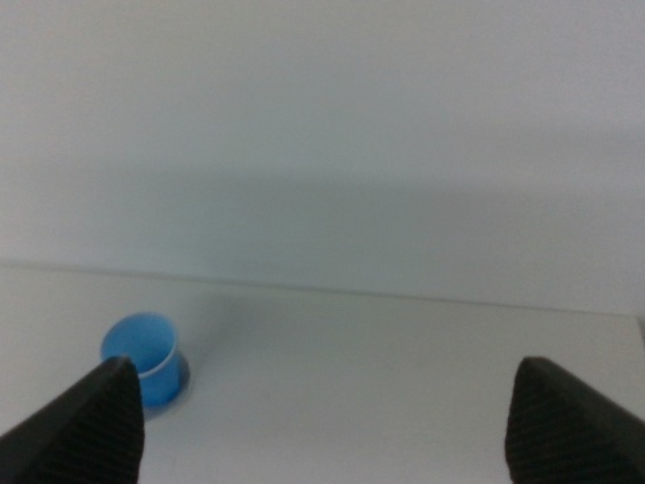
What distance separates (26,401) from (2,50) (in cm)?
35.0

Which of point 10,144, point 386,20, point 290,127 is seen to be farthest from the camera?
point 10,144

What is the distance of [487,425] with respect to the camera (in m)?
0.604

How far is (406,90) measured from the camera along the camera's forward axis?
0.507m

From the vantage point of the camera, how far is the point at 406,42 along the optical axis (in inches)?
18.77

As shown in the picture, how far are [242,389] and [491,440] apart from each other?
24.9 cm

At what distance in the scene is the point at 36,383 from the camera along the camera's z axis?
2.071 feet

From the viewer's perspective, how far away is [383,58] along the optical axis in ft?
1.599

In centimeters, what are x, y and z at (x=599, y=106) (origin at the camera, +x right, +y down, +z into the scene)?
(22.2, -10.8, 50.6)

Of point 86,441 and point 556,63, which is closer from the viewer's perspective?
point 86,441

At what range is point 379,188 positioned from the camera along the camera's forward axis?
0.588 m

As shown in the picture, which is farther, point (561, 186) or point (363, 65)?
point (561, 186)

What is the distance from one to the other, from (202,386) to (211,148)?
0.249 meters

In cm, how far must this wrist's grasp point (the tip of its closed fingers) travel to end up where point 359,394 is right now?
52.2

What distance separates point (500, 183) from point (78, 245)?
1.534 feet

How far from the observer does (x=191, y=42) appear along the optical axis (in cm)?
49.0

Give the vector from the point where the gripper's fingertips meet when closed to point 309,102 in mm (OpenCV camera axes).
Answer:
(-11, -152, 404)

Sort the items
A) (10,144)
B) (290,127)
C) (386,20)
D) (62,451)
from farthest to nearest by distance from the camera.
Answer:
(10,144), (290,127), (386,20), (62,451)

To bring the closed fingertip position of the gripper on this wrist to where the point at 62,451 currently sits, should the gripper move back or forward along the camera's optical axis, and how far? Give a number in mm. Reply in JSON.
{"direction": "back", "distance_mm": 37}

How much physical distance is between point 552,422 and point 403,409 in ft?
1.747

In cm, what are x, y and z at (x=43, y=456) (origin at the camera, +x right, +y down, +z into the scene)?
(-3.7, 2.8, 7.8)

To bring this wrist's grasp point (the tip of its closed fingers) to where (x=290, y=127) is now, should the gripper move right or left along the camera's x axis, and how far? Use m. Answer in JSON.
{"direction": "left", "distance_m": 0.028}

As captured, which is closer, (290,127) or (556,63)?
(556,63)

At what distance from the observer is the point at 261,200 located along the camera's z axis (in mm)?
612

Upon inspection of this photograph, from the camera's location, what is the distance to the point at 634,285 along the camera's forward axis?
2.151 ft

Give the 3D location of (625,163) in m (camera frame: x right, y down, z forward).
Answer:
(0.259, -0.067, 0.542)

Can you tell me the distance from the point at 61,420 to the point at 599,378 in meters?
0.648
